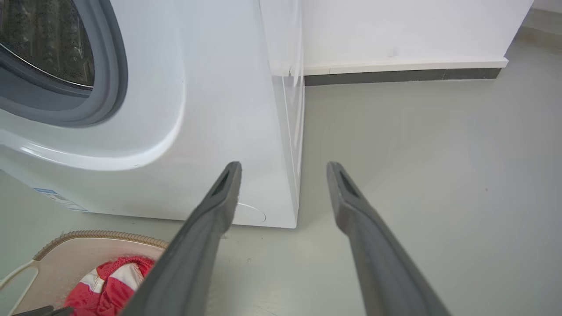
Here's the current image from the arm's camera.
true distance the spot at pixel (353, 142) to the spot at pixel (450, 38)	46 cm
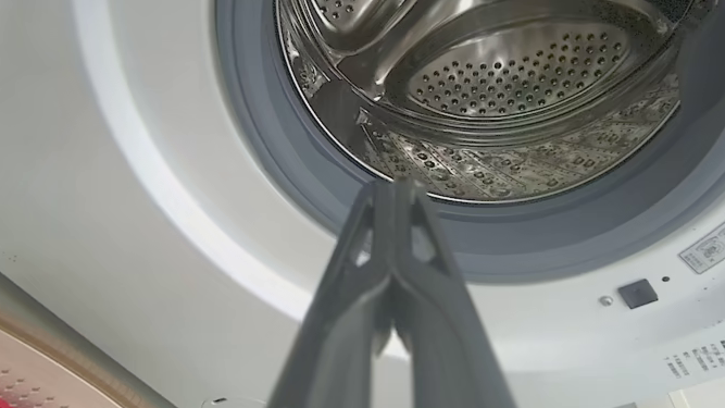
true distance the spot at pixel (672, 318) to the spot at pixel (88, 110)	44 cm
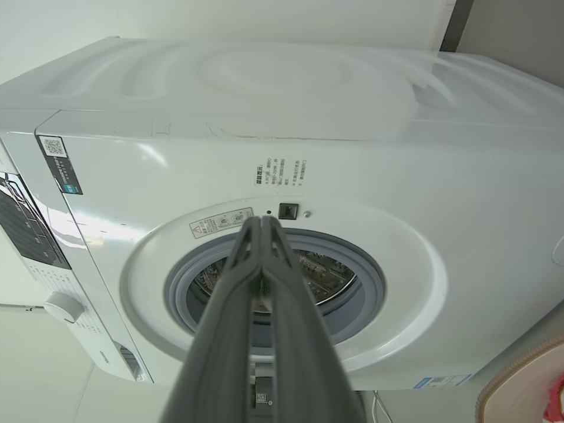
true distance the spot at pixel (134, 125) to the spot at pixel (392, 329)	52 cm
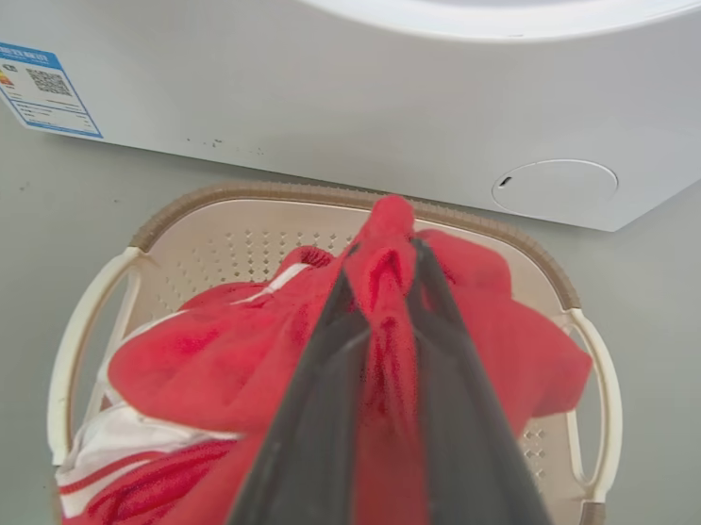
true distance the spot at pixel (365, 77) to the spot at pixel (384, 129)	6 cm
